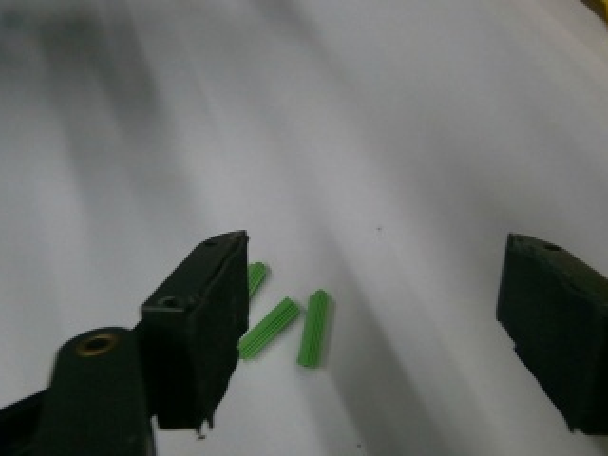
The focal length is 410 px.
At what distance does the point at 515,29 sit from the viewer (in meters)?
0.184

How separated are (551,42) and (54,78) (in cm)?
24.4

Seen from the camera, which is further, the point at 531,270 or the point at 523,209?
the point at 523,209

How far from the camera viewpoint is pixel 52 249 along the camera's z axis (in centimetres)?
17.7

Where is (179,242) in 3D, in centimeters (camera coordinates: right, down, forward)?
(-4.9, 0.6, 16.8)

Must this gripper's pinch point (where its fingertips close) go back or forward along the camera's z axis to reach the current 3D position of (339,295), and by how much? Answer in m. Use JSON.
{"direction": "forward", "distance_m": 0.036}

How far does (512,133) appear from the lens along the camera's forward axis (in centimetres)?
16.2

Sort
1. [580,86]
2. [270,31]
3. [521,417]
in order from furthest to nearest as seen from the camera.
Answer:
[270,31]
[580,86]
[521,417]

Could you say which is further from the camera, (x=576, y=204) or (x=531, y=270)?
(x=576, y=204)

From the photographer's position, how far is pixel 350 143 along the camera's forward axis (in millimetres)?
173

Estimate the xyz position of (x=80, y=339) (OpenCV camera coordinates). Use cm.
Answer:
(-3.6, 1.8, 6.9)

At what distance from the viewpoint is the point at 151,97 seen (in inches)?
8.04

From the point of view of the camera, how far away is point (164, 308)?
67 mm

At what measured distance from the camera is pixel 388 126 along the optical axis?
17.4cm

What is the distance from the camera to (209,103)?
0.644 ft

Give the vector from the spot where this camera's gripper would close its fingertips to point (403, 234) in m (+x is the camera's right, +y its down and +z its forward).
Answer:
(0.020, -0.004, 0.041)

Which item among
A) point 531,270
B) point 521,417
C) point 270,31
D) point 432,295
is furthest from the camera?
point 270,31

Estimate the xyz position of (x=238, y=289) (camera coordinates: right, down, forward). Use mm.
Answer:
(-14, 13, 91)

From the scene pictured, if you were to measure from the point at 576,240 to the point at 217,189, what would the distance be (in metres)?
0.139

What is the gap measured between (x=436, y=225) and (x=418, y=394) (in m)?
0.060

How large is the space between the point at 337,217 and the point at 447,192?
44 millimetres

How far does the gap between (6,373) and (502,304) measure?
0.562 ft

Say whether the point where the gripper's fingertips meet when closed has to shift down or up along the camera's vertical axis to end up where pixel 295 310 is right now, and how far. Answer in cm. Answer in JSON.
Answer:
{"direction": "down", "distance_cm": 2.2}

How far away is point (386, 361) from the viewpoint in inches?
5.31

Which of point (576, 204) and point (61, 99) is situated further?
point (61, 99)

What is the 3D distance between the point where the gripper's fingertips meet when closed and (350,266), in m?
0.040
